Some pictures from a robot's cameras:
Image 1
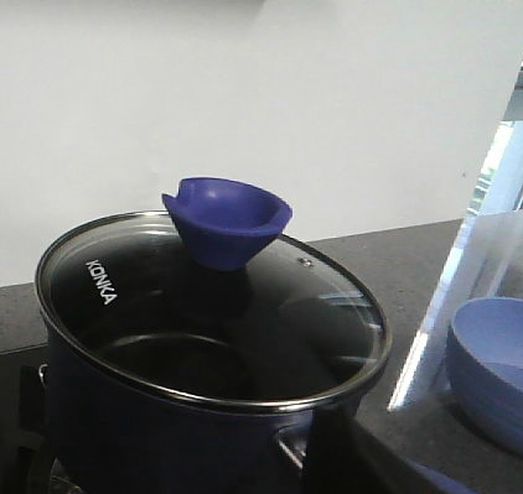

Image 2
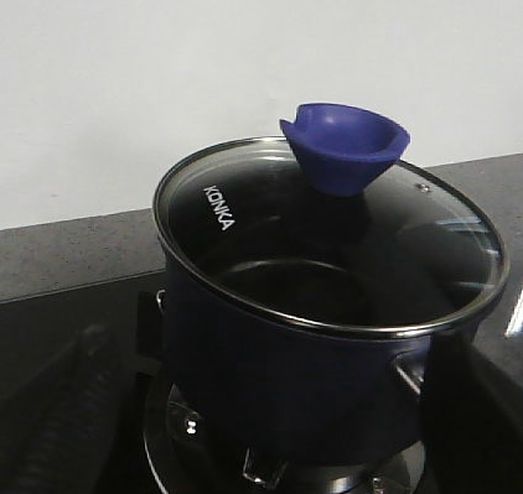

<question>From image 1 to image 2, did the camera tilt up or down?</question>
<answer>down</answer>
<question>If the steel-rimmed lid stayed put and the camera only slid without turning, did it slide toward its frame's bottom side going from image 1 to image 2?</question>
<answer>yes</answer>
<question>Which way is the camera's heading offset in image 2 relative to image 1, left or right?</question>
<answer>left</answer>
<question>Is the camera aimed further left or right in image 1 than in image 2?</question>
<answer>right</answer>
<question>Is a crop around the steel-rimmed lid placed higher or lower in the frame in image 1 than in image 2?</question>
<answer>lower</answer>
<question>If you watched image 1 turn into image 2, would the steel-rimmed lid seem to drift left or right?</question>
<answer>right</answer>
